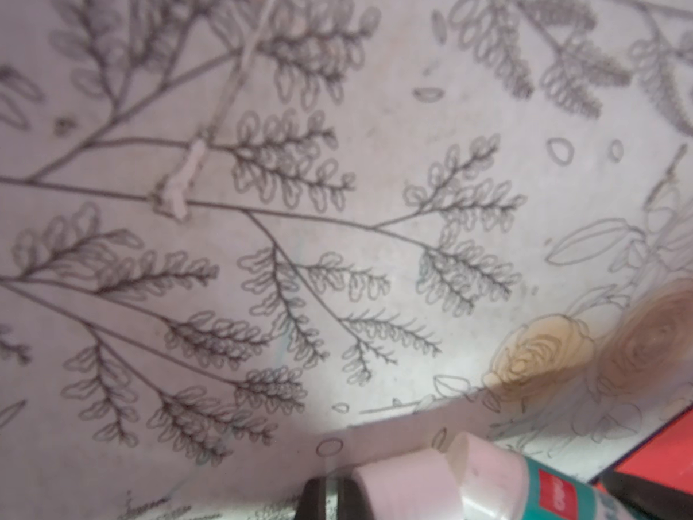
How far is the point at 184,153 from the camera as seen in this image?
0.051 meters

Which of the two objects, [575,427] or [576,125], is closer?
[576,125]

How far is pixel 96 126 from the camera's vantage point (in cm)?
4.7

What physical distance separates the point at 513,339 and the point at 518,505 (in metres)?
0.036

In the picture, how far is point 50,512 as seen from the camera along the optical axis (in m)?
0.070

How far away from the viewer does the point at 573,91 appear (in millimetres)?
63

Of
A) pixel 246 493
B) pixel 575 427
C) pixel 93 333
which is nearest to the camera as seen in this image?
pixel 93 333

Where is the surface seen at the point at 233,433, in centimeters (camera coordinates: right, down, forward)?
(-2.2, 3.2, 7.4)

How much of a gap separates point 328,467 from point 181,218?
0.063 meters

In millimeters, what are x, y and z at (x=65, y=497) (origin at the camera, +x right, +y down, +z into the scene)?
(-53, 42, 70)

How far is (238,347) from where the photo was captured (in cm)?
6.6

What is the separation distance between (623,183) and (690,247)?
0.032 meters

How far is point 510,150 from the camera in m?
0.065

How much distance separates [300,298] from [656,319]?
94 millimetres

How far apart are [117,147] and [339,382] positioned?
0.176ft

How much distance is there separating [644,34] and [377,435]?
8.6cm

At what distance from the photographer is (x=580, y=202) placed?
2.92 inches

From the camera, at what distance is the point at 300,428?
0.079m

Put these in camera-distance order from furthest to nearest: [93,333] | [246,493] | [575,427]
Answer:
1. [575,427]
2. [246,493]
3. [93,333]

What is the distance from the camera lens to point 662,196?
80 mm

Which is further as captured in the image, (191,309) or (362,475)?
(362,475)

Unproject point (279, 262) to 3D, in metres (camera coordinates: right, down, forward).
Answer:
(-0.011, 0.001, 0.062)

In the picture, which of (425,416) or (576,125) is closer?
(576,125)
